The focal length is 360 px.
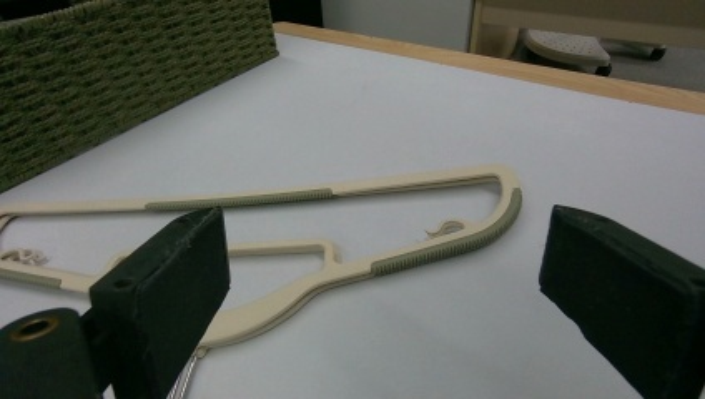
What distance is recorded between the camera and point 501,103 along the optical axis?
1.179 ft

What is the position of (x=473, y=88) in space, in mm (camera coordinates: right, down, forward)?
(130, -119, 388)

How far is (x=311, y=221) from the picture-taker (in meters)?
0.262

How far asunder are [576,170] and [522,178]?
42 millimetres

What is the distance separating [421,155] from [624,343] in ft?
0.805

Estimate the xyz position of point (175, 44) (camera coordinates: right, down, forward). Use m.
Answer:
(-0.194, -0.170, 0.394)

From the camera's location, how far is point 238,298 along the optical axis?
0.219 m

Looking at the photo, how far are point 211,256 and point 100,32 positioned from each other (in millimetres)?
367

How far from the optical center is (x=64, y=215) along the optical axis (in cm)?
29.4

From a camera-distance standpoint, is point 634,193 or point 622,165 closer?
point 634,193

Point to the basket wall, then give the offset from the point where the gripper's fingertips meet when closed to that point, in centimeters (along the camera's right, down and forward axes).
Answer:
(125, 68), offset (-23.8, -13.9, 25.1)

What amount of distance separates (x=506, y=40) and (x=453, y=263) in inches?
69.52

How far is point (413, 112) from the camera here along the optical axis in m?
0.363

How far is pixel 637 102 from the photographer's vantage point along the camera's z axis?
14.54 inches

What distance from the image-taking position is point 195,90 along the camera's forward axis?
43.1 centimetres

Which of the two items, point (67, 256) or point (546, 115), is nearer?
point (67, 256)

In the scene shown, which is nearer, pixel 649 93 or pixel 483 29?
pixel 649 93

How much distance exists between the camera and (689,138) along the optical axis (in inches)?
11.49
